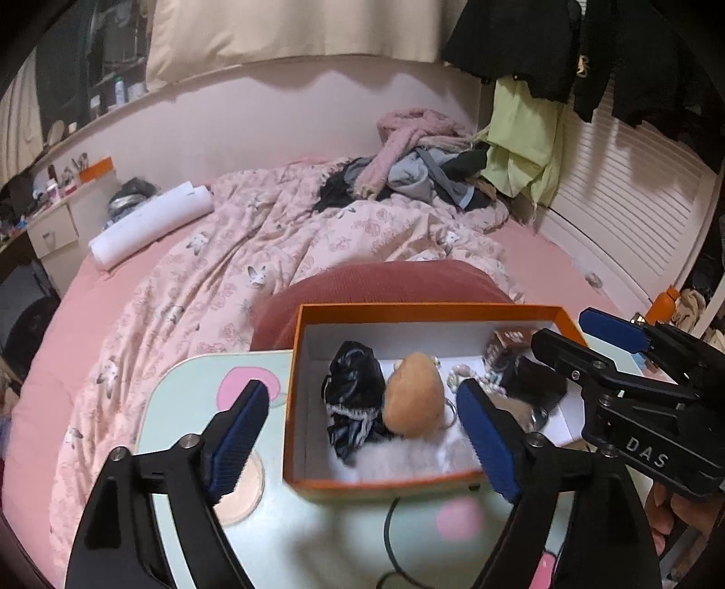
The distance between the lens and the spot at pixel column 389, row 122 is 0.97 m.
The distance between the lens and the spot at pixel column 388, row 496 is 0.15 m.
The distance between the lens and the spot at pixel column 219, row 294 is 0.50 m.
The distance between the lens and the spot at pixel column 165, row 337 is 0.46 m.
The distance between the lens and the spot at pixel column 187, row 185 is 0.88 m.
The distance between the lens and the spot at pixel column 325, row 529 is 0.14 m.
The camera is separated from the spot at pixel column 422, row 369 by 0.16 m.
